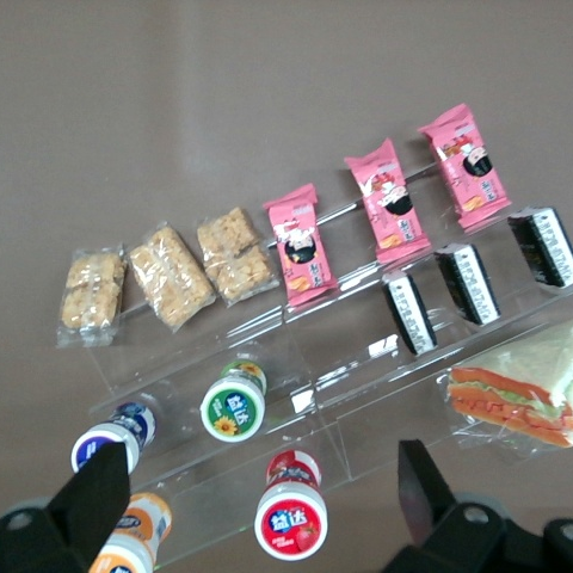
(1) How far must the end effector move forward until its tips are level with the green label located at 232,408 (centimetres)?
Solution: 24.4 centimetres
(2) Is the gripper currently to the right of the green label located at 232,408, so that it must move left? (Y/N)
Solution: Y
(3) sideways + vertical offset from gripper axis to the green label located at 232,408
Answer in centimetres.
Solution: 4.9 centimetres to the left, 8.7 centimetres down
